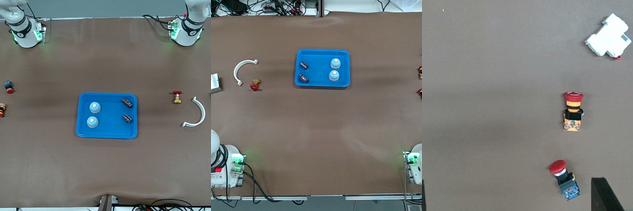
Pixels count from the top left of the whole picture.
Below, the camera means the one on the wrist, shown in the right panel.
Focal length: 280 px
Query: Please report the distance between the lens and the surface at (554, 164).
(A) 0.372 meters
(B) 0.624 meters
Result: B
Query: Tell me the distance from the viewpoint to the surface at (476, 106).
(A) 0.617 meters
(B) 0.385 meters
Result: A
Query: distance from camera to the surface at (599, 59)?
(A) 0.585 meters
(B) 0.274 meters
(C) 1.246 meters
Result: A
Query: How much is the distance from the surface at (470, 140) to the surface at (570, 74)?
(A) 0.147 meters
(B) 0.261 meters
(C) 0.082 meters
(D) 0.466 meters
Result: B
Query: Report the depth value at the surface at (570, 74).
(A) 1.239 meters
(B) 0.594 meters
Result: B
